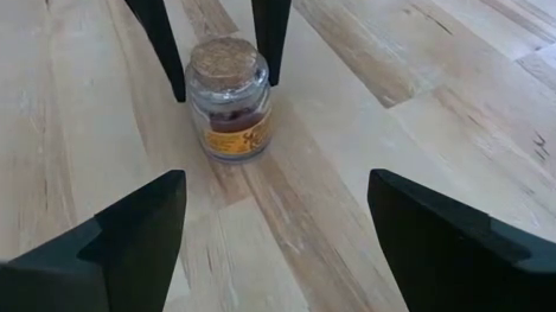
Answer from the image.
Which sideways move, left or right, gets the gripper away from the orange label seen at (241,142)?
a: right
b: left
a

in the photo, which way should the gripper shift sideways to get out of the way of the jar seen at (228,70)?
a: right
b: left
a

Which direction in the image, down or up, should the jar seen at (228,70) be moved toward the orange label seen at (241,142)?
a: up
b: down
b

